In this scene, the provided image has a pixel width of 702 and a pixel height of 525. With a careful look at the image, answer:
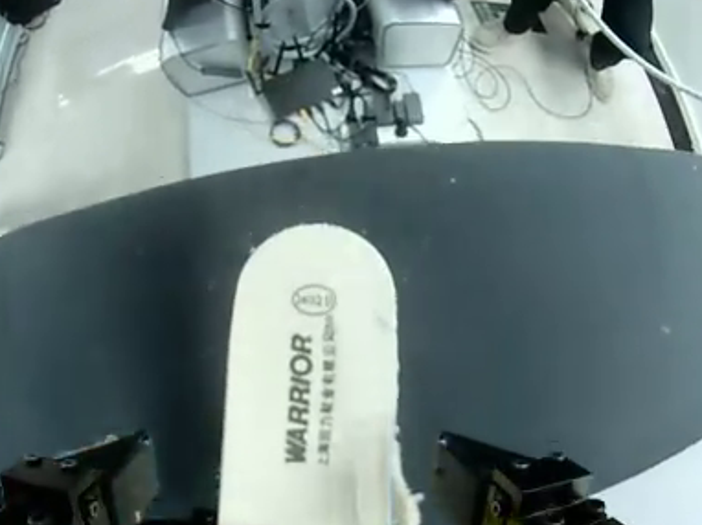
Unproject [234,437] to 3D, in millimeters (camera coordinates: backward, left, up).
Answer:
(-136, 45, -69)

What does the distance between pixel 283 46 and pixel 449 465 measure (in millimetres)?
1078

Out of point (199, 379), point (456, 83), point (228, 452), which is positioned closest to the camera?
point (228, 452)

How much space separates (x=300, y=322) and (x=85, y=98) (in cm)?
153.3

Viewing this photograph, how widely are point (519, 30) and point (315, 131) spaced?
2.767ft

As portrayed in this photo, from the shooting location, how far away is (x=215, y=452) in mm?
318

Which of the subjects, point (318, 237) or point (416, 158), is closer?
point (318, 237)

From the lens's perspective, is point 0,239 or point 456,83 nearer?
point 0,239

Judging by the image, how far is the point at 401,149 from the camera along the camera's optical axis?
1.143ft

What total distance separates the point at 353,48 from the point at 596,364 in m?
1.021

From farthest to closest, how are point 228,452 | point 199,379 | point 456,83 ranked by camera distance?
point 456,83 → point 199,379 → point 228,452

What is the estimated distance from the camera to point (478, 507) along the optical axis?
7.6cm

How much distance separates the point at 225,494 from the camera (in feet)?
0.428

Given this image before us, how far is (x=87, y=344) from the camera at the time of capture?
0.326 m

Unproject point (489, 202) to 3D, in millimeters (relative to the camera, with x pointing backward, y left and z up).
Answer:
(-345, -130, 57)

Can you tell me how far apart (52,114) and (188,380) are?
58.31 inches

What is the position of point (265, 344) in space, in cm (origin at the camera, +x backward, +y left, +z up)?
(-14.5, 3.3, -3.2)

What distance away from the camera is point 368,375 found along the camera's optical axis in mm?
146

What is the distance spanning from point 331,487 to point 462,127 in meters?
1.060

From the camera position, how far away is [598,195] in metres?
0.350

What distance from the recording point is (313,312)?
0.150 meters

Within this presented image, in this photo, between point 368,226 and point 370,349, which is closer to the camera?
point 370,349

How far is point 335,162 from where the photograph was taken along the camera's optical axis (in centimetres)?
34.6
